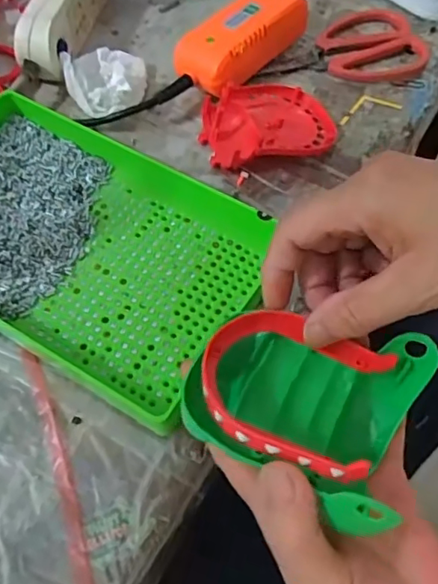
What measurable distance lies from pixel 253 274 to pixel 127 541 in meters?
0.171

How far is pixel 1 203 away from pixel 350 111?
0.274 meters

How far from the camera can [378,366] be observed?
0.864 ft

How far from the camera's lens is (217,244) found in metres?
0.379

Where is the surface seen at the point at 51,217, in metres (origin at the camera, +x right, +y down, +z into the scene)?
(-0.113, -0.051, 0.385)

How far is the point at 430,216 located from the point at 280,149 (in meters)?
0.204

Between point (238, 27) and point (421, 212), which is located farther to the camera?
point (238, 27)

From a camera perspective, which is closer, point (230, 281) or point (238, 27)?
point (230, 281)

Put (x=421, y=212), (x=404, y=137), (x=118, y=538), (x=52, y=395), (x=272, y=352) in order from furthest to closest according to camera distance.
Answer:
(x=404, y=137) → (x=52, y=395) → (x=118, y=538) → (x=272, y=352) → (x=421, y=212)

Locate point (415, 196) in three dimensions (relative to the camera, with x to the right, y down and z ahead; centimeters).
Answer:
(7.6, -3.7, 22.0)

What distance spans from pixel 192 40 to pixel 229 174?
0.112 metres

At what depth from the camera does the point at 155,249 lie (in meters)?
0.377

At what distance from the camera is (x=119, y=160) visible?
0.395 m

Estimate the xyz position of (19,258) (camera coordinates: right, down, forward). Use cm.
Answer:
(-12.8, -2.2, 36.8)

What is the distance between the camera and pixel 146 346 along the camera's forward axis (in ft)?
1.128

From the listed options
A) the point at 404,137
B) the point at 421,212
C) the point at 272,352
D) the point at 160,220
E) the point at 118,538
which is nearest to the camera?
the point at 421,212

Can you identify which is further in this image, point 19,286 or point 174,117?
point 174,117

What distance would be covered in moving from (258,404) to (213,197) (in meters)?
0.158

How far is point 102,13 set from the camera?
0.520 meters

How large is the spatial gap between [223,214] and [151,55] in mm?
205

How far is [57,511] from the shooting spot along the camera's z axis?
1.030ft

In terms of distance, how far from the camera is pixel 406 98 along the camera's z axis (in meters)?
0.458

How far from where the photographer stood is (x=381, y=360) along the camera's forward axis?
0.861 feet
